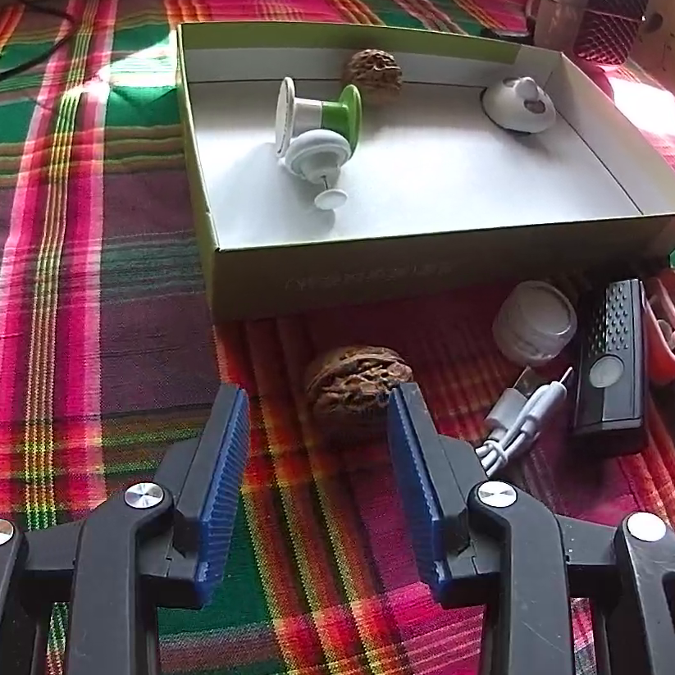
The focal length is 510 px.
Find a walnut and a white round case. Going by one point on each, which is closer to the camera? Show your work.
Walnut: pixel (374, 68), depth ≈ 23.0 cm
White round case: pixel (534, 324), depth ≈ 15.6 cm
Depths: 15.6 < 23.0
Closer: white round case
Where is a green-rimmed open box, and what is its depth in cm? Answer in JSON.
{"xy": [440, 271], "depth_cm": 16.5}
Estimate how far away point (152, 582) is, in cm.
6.4
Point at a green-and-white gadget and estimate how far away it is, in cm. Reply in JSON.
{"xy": [316, 130], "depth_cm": 18.9}
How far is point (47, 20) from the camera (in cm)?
28.6
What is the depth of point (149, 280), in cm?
16.4
